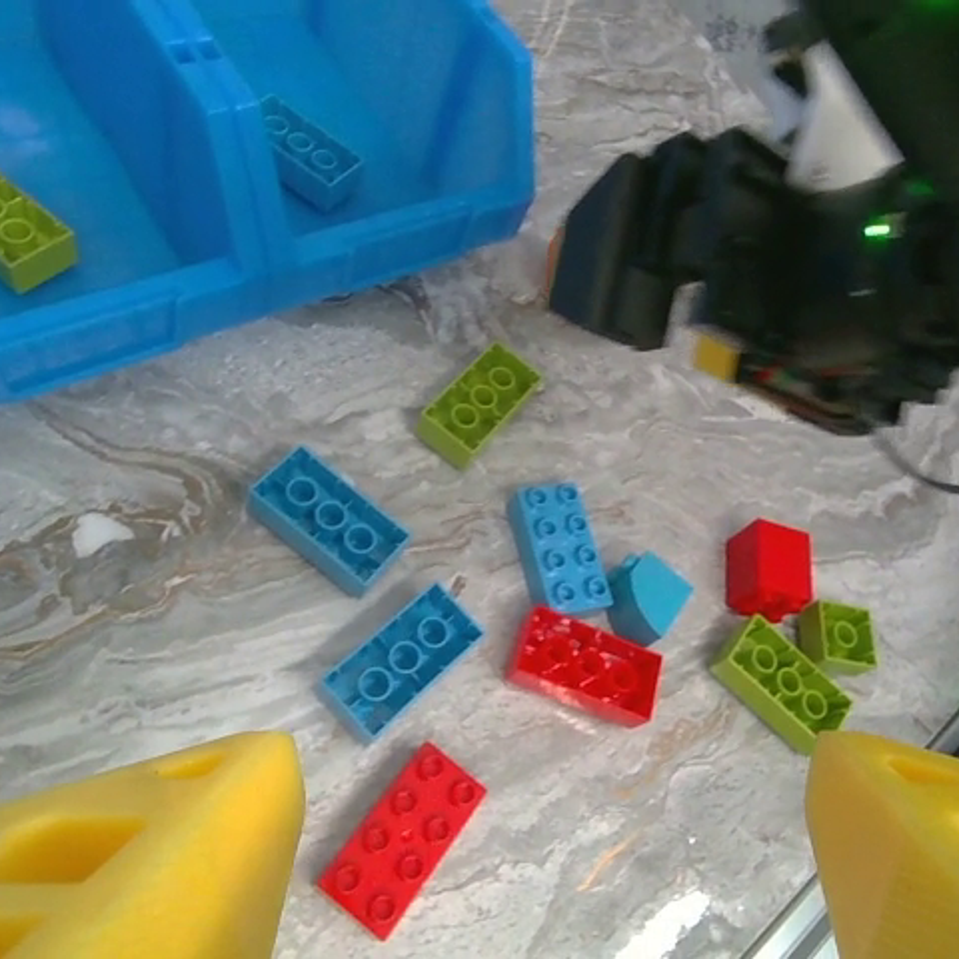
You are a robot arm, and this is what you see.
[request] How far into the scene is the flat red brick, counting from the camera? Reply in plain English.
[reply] The range from the camera to the flat red brick is 28.9 cm.
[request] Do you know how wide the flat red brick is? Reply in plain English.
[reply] For the flat red brick, the width is 3.1 cm.
